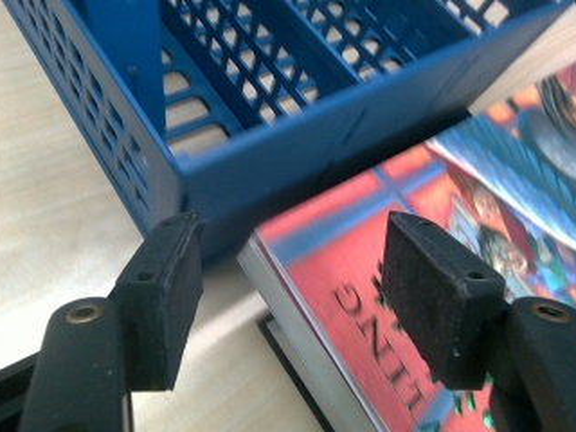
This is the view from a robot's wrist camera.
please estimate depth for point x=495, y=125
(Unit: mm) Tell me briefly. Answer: Point x=495, y=125 has a depth from the camera of 191 millimeters.
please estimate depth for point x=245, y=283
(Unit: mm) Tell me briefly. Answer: Point x=245, y=283 has a depth from the camera of 197 millimeters.
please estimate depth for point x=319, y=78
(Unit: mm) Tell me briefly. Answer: Point x=319, y=78 has a depth from the camera of 170 millimeters.
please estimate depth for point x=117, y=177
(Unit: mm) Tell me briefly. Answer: Point x=117, y=177 has a depth from the camera of 188 millimeters.
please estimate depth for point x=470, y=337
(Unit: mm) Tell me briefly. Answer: Point x=470, y=337 has a depth from the camera of 72 millimeters.
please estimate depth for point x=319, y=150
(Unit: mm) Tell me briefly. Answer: Point x=319, y=150 has a depth from the camera of 164 millimeters.
